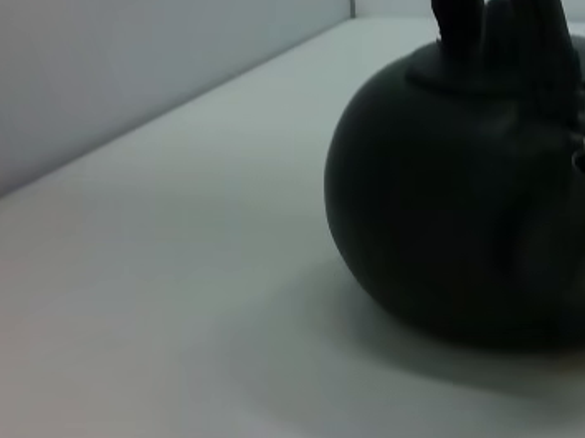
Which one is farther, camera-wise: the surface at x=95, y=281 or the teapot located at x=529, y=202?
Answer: The surface at x=95, y=281 is more distant.
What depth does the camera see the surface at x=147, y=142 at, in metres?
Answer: Estimated at 0.576m.
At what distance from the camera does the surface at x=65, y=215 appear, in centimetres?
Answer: It's about 48.7cm away.
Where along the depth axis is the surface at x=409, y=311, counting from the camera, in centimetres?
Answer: It's about 33.6cm away.
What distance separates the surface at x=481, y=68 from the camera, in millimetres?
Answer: About 321mm from the camera.
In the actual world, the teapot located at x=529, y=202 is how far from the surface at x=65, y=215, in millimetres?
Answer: Approximately 267mm.
